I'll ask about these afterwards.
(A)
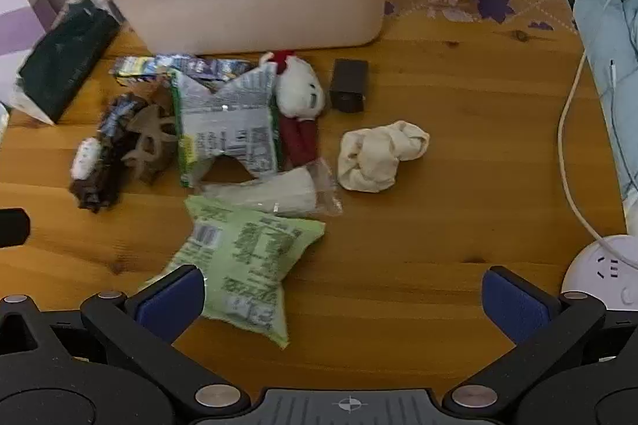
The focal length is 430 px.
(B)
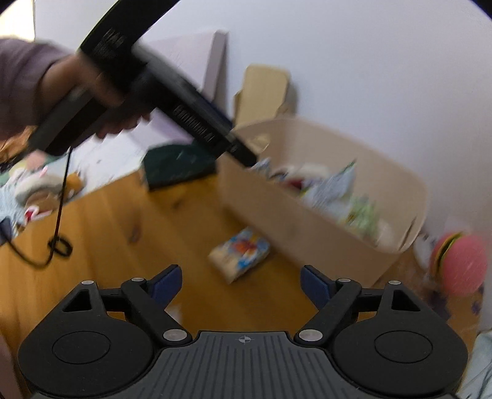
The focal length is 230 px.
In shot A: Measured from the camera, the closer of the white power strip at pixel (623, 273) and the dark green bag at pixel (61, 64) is the white power strip.
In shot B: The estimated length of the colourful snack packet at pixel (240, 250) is 74 mm.
